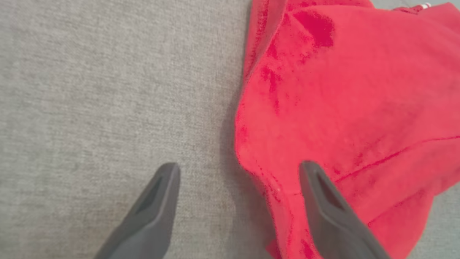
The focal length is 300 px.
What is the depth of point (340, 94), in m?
0.17
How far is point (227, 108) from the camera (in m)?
0.15
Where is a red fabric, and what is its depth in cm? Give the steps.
Position in the image: (385, 96)
Endpoints: (252, 4), (430, 204)
Apparent size = sqrt((430 - 252)**2 + (204 - 4)**2) = 268 px
Real size ~ 15.3 cm
Depth = focal length * real size / apparent size = 300 * 15.3 / 268 = 17.1 cm
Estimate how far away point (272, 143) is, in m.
0.15
